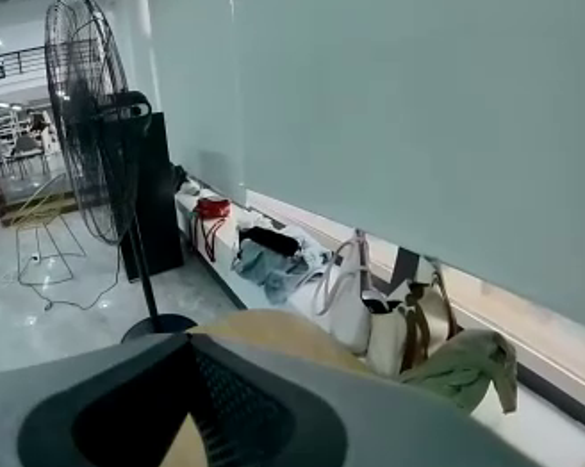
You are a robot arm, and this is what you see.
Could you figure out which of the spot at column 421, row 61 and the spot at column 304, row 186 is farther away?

the spot at column 304, row 186

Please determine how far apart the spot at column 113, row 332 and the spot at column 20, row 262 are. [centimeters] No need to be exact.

about 137 centimeters

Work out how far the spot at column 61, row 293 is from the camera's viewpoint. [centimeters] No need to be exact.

about 131 centimeters

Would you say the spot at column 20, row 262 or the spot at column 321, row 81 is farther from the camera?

the spot at column 20, row 262

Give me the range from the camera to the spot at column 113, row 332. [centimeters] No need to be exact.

about 115 centimeters

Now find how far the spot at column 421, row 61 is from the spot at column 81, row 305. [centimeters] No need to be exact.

about 191 centimeters

